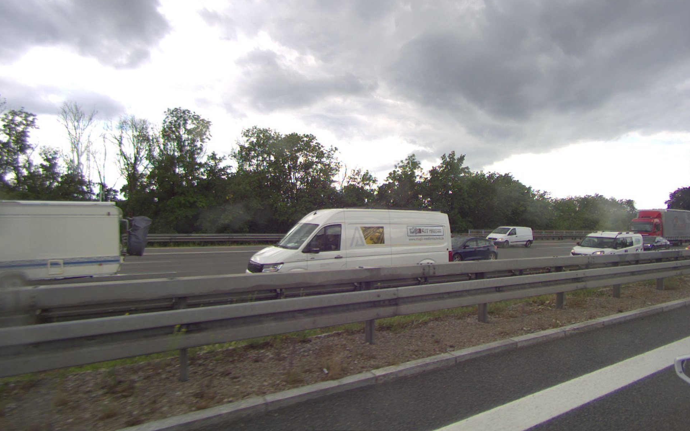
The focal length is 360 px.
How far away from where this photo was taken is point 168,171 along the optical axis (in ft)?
156

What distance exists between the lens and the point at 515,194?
5289 cm

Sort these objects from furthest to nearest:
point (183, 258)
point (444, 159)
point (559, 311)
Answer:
point (444, 159) → point (183, 258) → point (559, 311)

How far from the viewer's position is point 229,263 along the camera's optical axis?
16.5 m

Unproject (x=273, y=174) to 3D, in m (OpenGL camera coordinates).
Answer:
(-11.22, 6.17, -55.93)

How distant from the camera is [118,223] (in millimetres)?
10846

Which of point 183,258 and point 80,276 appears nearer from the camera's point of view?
point 80,276

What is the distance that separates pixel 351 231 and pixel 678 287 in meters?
7.76

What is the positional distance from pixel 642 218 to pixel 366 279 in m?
47.3

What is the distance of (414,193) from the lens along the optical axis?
63.6 meters

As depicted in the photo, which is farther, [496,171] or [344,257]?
[496,171]

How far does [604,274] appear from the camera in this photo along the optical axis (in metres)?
6.38

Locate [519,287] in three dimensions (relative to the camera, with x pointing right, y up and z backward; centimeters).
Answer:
(255, -101, -515)

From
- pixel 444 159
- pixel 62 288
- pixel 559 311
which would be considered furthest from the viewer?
pixel 444 159

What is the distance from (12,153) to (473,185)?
7352 centimetres

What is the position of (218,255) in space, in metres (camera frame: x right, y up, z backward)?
(-6.93, -2.09, -19.43)

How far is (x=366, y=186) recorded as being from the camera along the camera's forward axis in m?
63.3

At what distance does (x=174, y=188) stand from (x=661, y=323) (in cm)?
4968

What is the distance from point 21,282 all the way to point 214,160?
50.5m

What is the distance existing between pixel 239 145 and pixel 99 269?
163 feet

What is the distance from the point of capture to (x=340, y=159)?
6350 cm

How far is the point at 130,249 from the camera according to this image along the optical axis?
11023 millimetres
